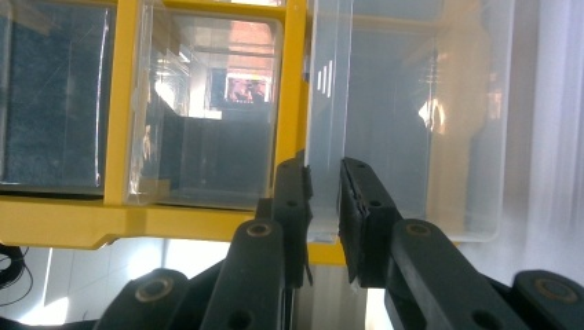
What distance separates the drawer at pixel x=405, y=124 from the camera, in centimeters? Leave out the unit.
15.4
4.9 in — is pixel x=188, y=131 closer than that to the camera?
no
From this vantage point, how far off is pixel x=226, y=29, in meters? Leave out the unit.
0.181
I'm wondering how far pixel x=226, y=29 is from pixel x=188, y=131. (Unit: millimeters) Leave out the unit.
66
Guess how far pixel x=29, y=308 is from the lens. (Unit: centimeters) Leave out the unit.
142.0
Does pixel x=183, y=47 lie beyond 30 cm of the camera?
no
